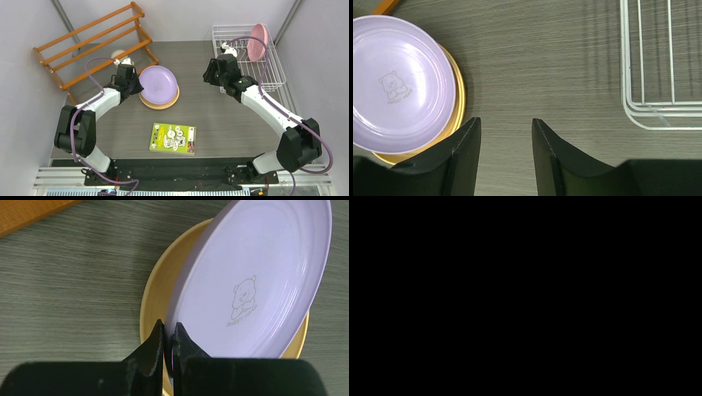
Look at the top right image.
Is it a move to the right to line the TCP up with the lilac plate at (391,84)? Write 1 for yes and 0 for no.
0
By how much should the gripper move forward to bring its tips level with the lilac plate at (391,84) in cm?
16.2 cm.
